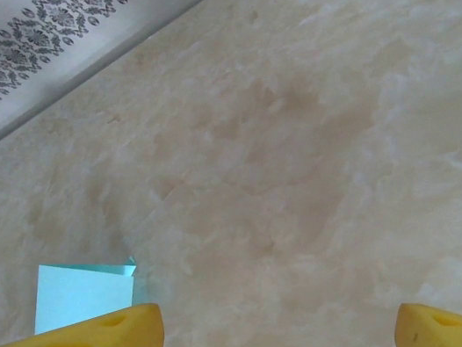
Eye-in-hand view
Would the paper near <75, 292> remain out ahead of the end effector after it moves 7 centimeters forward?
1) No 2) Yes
2
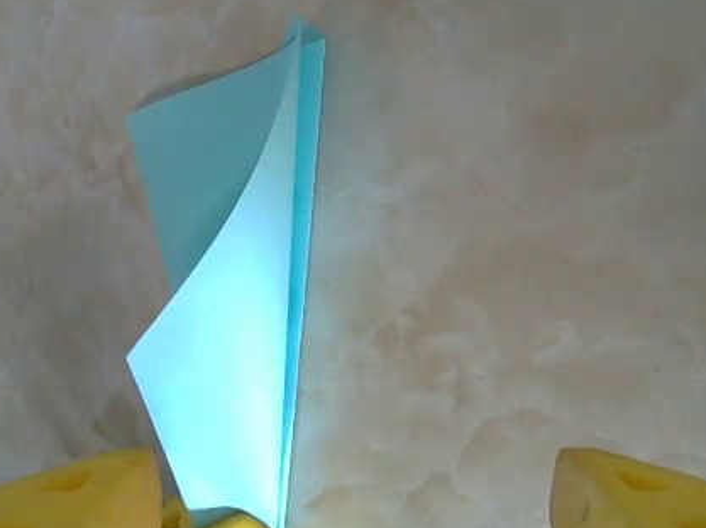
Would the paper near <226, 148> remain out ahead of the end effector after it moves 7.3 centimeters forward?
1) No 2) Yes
2
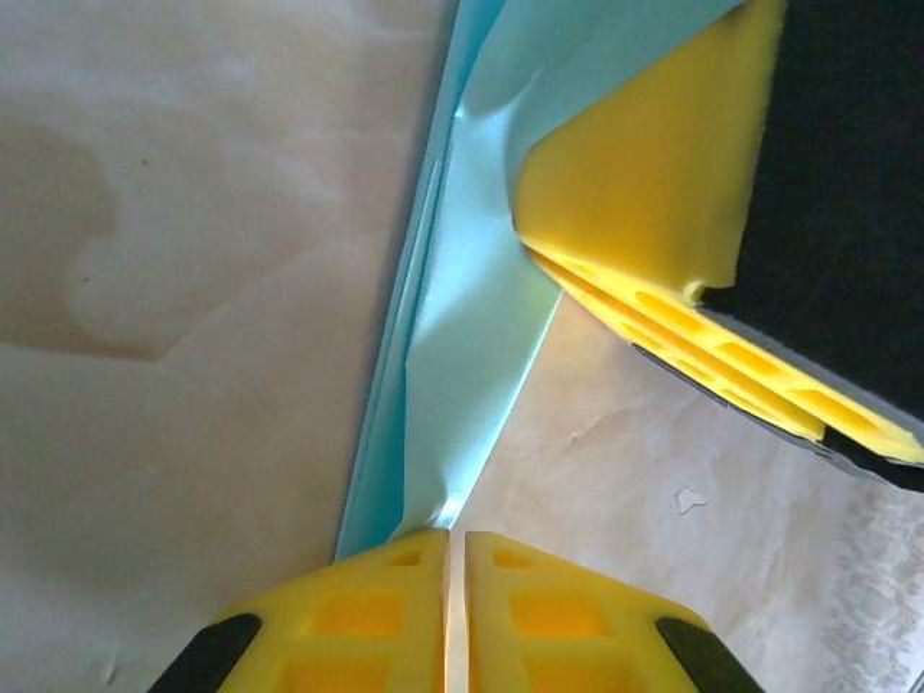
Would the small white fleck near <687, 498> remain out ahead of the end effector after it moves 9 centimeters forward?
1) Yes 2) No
2
